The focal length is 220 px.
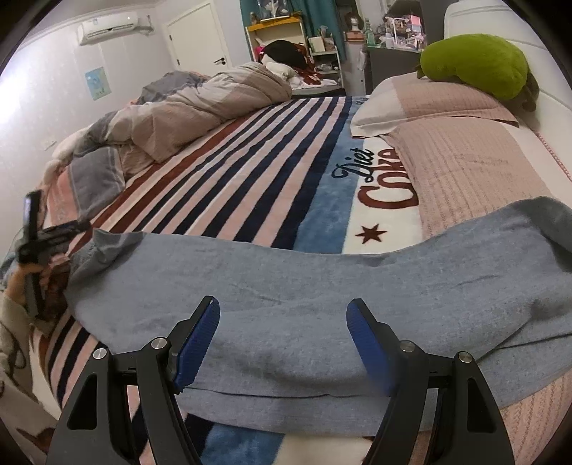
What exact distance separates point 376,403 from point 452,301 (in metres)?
0.10

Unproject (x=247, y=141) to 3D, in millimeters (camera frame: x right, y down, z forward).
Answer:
(-105, -317, 629)

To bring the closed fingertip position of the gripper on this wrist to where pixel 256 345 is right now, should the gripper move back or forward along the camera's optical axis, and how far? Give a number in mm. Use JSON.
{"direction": "forward", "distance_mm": 39}

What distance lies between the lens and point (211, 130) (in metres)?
0.79

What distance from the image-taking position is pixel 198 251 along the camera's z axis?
305mm

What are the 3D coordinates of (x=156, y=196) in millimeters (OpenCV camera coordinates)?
(-323, -122, 497)

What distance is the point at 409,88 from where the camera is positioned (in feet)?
1.33

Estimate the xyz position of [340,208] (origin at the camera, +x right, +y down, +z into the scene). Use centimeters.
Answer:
(9.0, -5.2, 32.1)

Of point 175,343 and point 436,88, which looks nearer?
point 175,343

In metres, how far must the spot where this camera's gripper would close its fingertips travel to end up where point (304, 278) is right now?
0.12

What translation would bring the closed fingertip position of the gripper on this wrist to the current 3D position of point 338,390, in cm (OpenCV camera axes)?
(4.1, 7.3, 0.4)

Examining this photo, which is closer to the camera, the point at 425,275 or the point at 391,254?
the point at 425,275

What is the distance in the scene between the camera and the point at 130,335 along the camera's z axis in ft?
0.69

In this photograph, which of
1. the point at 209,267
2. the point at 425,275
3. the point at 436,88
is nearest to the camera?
the point at 425,275

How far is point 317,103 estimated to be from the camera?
830 mm

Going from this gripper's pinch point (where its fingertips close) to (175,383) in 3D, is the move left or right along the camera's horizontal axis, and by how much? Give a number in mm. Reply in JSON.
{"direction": "left", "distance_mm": 37}

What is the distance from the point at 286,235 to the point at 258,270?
70mm

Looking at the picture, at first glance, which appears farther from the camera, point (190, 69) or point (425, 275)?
point (190, 69)

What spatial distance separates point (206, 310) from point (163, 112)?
809mm

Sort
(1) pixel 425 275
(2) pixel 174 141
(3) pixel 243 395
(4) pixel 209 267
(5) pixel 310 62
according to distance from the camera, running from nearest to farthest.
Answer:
(3) pixel 243 395
(1) pixel 425 275
(4) pixel 209 267
(2) pixel 174 141
(5) pixel 310 62

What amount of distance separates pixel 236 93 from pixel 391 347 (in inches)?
38.99

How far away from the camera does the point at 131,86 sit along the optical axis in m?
1.78

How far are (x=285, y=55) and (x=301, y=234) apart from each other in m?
1.79

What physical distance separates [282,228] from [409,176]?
0.796ft

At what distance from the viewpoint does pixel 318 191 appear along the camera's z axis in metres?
0.36

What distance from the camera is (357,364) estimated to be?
0.430 ft

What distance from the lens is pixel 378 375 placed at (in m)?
0.06
